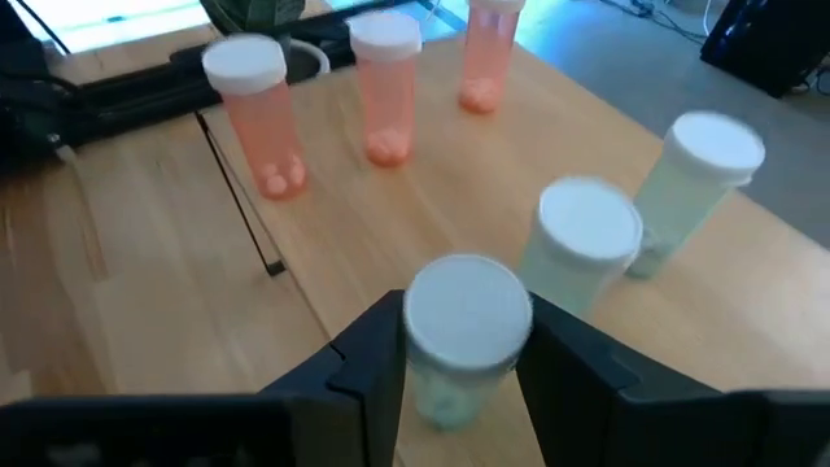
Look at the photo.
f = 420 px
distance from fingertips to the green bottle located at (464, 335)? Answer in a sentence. The distance separating the green bottle located at (464, 335) from the fingertips is 2.4 centimeters.
